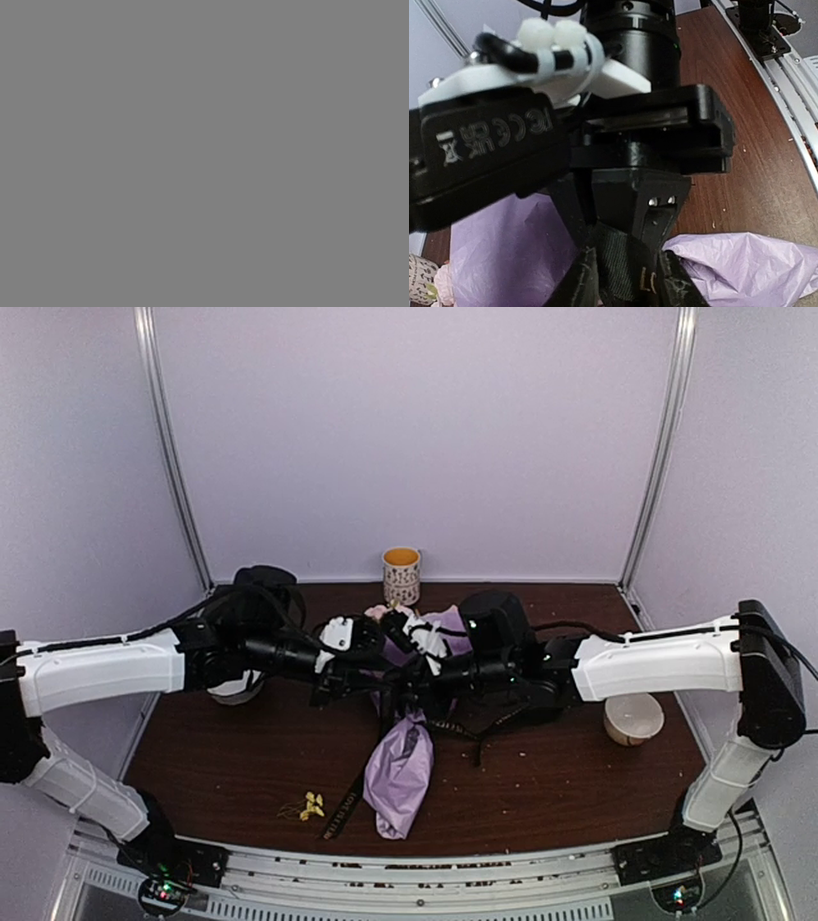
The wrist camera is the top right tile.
The range from the camera to the black ribbon at column 618, row 263 is 0.09 m.
